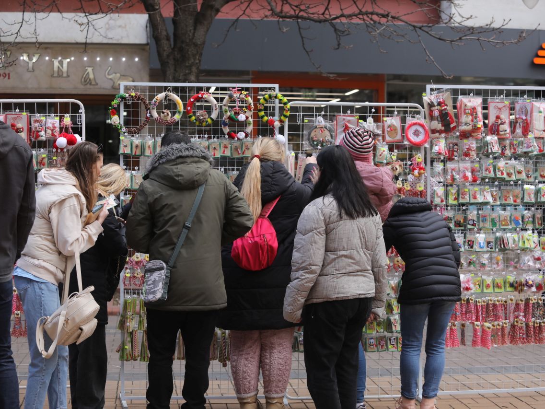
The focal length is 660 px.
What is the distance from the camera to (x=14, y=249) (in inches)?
136

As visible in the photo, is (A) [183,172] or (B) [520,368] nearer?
(A) [183,172]

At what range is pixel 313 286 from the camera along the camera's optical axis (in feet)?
13.1

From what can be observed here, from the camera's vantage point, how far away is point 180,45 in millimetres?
8118

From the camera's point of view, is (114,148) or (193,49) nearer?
(193,49)

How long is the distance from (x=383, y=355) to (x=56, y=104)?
6.60m

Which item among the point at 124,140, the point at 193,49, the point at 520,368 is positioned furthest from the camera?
the point at 193,49

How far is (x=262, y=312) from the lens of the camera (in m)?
4.53

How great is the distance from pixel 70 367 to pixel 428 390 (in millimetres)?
2569

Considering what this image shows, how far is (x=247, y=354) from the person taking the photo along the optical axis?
15.3ft

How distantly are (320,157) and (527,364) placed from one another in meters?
3.18

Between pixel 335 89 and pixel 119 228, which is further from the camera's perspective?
pixel 335 89

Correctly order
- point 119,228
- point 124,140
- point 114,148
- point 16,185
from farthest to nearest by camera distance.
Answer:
point 114,148, point 124,140, point 119,228, point 16,185

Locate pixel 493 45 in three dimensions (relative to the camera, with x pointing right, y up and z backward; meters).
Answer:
(3.23, 2.31, -9.69)

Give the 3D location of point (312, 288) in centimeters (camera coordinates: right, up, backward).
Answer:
(24, -51, -399)

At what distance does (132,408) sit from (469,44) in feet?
26.8

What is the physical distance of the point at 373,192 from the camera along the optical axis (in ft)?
16.0

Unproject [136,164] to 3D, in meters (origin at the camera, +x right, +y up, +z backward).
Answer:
(-1.16, 0.34, -5.65)

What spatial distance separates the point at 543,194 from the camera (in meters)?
5.67

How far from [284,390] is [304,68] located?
268 inches

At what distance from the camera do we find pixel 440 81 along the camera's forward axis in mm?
11569

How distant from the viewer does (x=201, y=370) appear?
410 cm

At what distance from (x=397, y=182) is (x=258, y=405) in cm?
214
